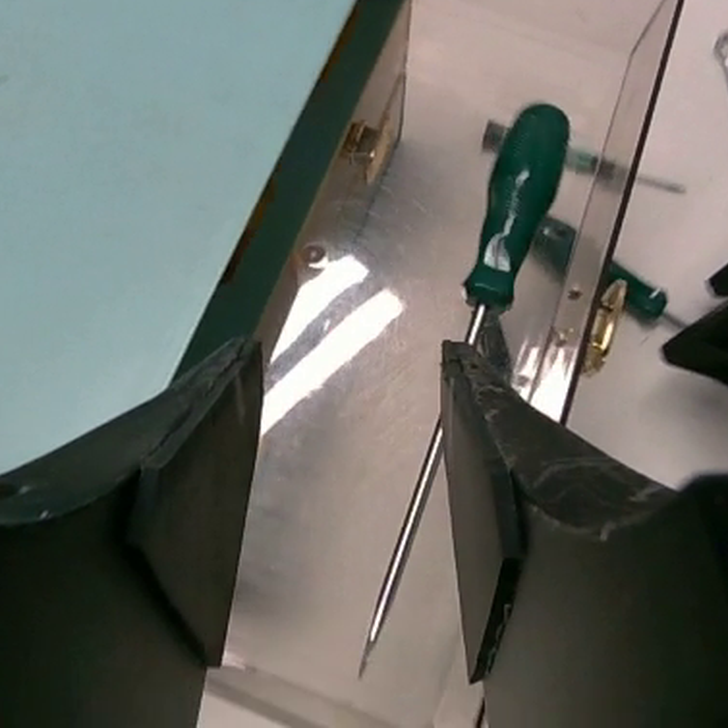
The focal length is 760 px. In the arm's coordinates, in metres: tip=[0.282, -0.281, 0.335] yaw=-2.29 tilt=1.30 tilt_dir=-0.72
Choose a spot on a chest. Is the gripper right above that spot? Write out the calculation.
Chest: pixel (62, 91)
Where the gripper would land: (356, 523)
Gap right in the picture ≈ -0.111 m
Gap up in the picture ≈ 0.130 m
Picture right, in the arm's axes = (cos(yaw), sin(yaw)) = (cos(-2.29), sin(-2.29)) = (-0.659, -0.752)
Picture up, in the arm's axes = (-sin(yaw), cos(yaw)) = (0.752, -0.659)
Move = gap right * picture right + gap up * picture up = -0.111 * (-0.659, -0.752) + 0.130 * (0.752, -0.659) = (0.171, -0.002) m
New position = tip + move = (0.282, -0.281) + (0.171, -0.002) = (0.453, -0.283) m
Length of the move = sqrt(0.171^2 + (-0.002)^2) = 0.171 m
Lined up (within 0.02 m)? 0.171 >= 0.02, so no
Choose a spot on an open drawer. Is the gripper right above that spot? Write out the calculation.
Open drawer: pixel (645, 91)
Where the gripper would land: (356, 523)
Gap right in the picture ≈ 0.116 m
Gap up in the picture ≈ 0.148 m
Picture right, in the arm's axes = (cos(yaw), sin(yaw)) = (cos(-2.29), sin(-2.29)) = (-0.659, -0.752)
Picture up, in the arm's axes = (-sin(yaw), cos(yaw)) = (0.752, -0.659)
Move = gap right * picture right + gap up * picture up = 0.116 * (-0.659, -0.752) + 0.148 * (0.752, -0.659) = (0.035, -0.185) m
New position = tip + move = (0.282, -0.281) + (0.035, -0.185) = (0.317, -0.466) m
Length of the move = sqrt(0.035^2 + (-0.185)^2) = 0.188 m
Lined up (within 0.02 m)? 0.188 >= 0.02, so no
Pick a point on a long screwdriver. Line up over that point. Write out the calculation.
Long screwdriver: pixel (512, 207)
Where the gripper would land: (356, 523)
Gap right in the picture ≈ 0.066 m
Gap up in the picture ≈ 0.115 m
Picture right, in the arm's axes = (cos(yaw), sin(yaw)) = (cos(-2.29), sin(-2.29)) = (-0.659, -0.752)
Picture up, in the arm's axes = (-sin(yaw), cos(yaw)) = (0.752, -0.659)
Move = gap right * picture right + gap up * picture up = 0.066 * (-0.659, -0.752) + 0.115 * (0.752, -0.659) = (0.043, -0.125) m
New position = tip + move = (0.282, -0.281) + (0.043, -0.125) = (0.325, -0.406) m
Length of the move = sqrt(0.043^2 + (-0.125)^2) = 0.132 m
Lined up before the move (within 0.02 m)? 0.132 >= 0.02, so no
